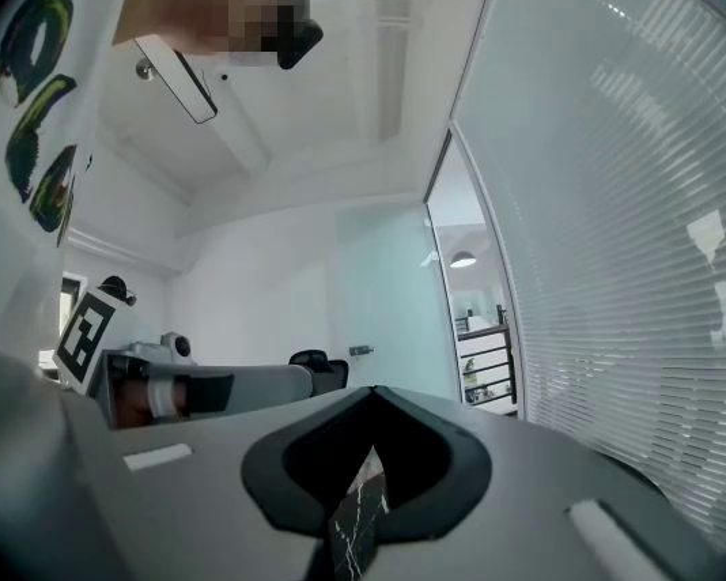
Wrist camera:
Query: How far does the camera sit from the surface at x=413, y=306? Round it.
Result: ~1.7 metres
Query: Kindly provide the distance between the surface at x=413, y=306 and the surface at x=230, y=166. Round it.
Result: ~2.9 metres
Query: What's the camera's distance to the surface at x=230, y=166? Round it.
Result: ~2.2 metres
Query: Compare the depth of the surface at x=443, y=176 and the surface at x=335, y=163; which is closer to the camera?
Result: The surface at x=443, y=176
